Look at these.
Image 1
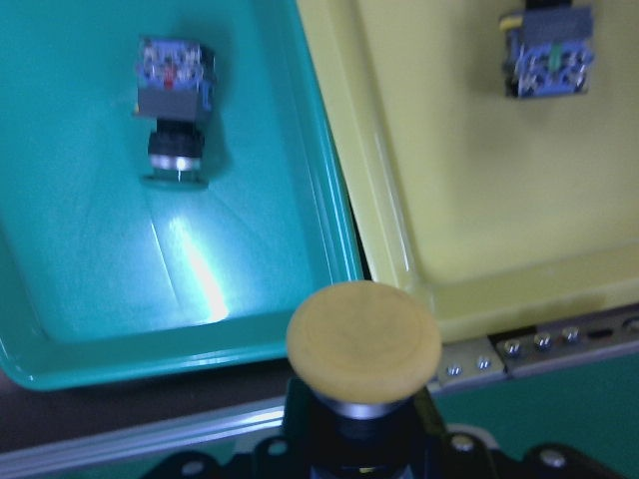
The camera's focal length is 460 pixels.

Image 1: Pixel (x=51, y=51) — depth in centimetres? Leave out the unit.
27.2
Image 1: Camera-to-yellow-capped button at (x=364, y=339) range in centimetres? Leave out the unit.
12.4
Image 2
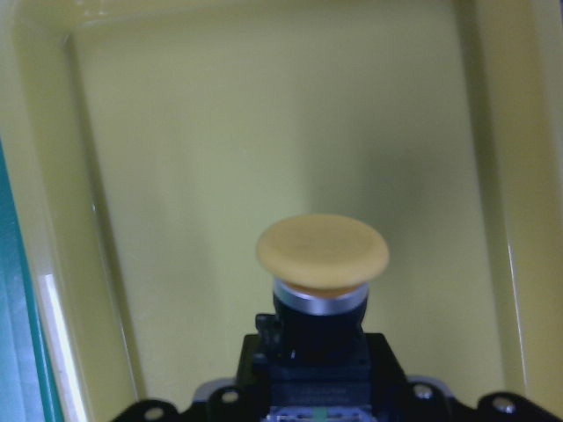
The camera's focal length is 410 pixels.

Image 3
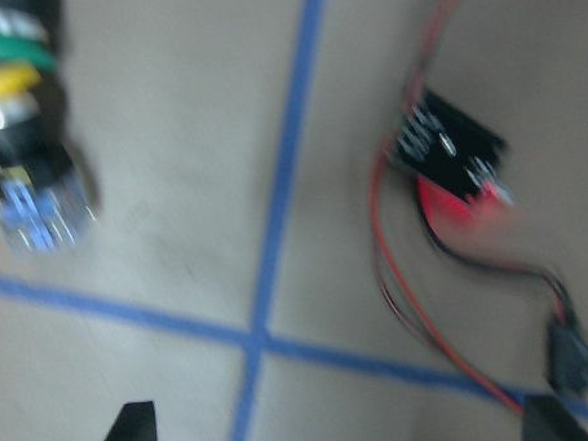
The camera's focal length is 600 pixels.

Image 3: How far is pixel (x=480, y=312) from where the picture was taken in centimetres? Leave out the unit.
31.3
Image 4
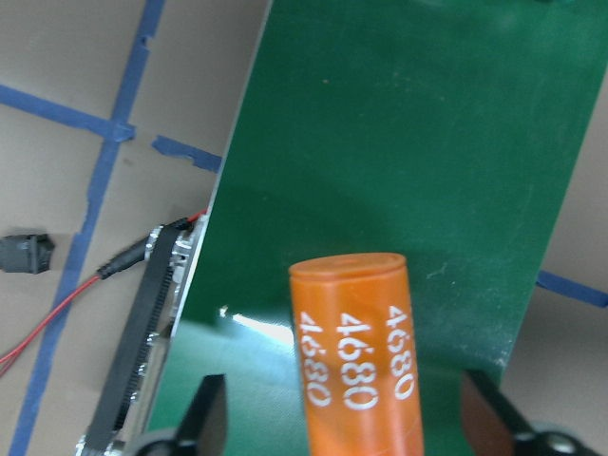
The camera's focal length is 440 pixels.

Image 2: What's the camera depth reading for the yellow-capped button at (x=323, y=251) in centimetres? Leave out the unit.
13.5
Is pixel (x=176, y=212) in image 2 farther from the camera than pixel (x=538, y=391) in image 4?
nope
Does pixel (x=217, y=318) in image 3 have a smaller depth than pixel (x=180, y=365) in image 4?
nope
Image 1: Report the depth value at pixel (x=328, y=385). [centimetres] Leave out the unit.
11.8
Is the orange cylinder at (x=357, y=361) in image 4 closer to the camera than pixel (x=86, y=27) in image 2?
yep
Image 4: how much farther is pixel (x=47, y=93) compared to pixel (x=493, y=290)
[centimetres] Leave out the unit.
6.7
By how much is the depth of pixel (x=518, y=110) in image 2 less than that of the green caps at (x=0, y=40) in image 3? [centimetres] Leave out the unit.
6.6
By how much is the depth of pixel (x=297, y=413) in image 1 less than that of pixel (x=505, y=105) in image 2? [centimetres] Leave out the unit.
8.2
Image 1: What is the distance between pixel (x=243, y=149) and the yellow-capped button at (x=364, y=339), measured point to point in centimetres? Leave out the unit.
18.3
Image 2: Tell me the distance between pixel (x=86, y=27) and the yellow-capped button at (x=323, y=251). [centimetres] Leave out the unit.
16.7
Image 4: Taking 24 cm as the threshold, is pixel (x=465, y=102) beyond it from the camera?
nope
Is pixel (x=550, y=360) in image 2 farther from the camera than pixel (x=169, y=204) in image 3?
nope
